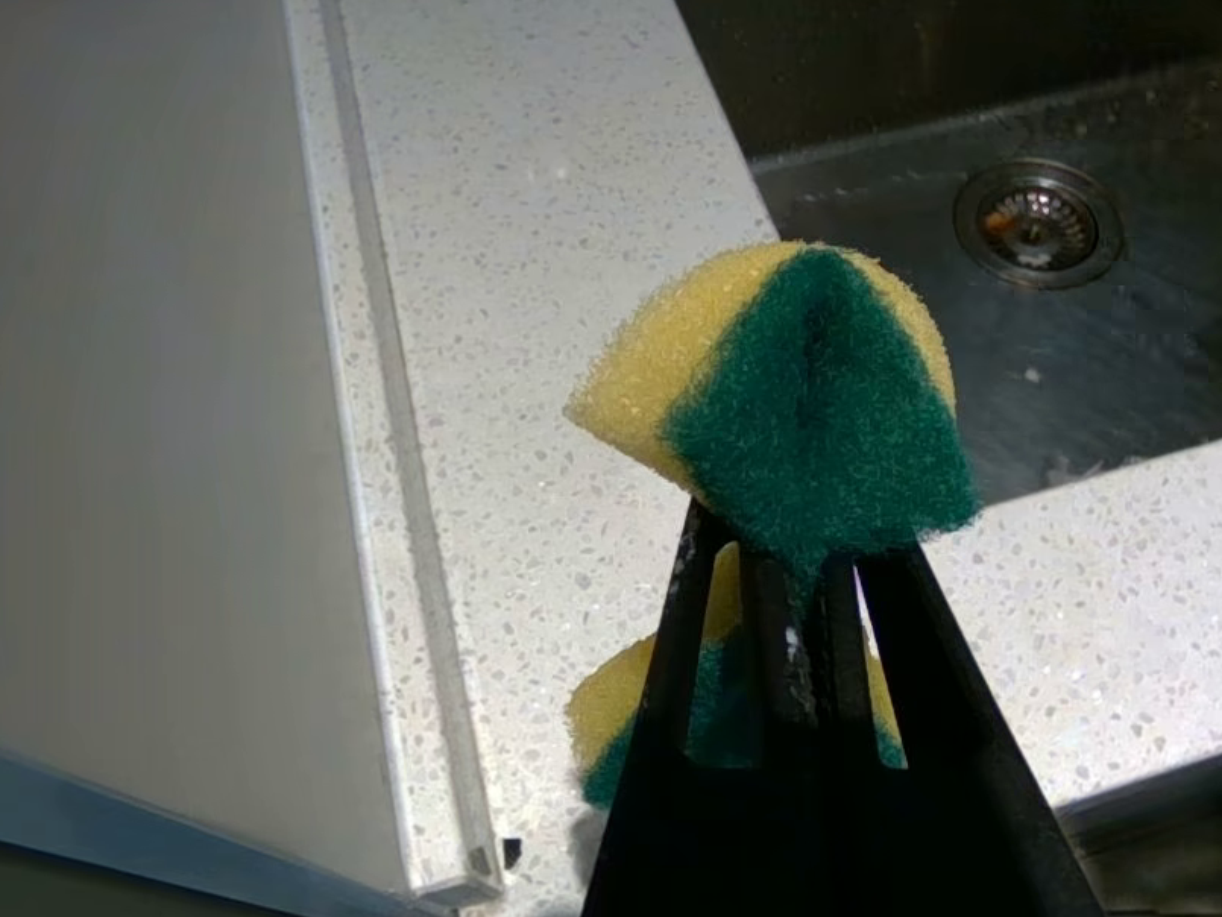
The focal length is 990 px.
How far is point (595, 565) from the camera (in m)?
0.329
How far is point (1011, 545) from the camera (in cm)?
32.7
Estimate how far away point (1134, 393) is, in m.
0.630
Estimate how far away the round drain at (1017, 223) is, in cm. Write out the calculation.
Actual size ≈ 11.7 cm
Edges: (955, 223), (1119, 223)
Size in pixels = 1119 - 955 = 164 px
Depth = focal length · actual size / size in pixels = 990 · 11.7 / 164 = 70.6 cm
